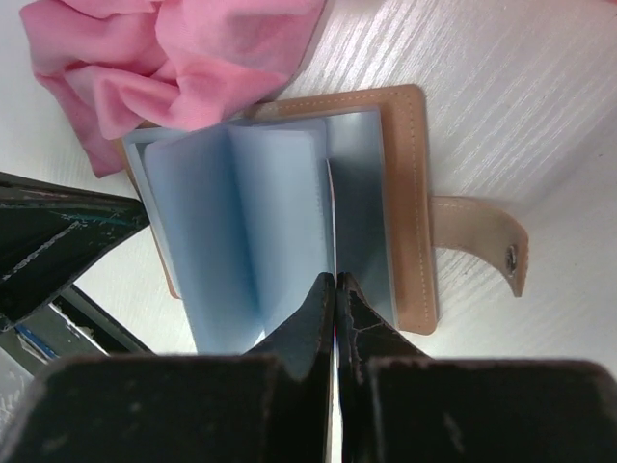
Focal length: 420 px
What's the depth of the surface at <54, 220> in this frame? Round it.

0.20 m

Please identify which of the surface at <362, 135> and the surface at <352, 284> is nearest the camera.

the surface at <352, 284>

What depth does the camera see the surface at <111, 314> at? Round it.

0.30 m

Give the depth of the surface at <527, 311> relative to the camera. Round it.

0.16 m

I'd like the distance from the camera to the surface at <614, 319>. Round it.

0.14 m

Please tell me the depth of the surface at <72, 143> as seen from the camera. Round it.

0.25 m

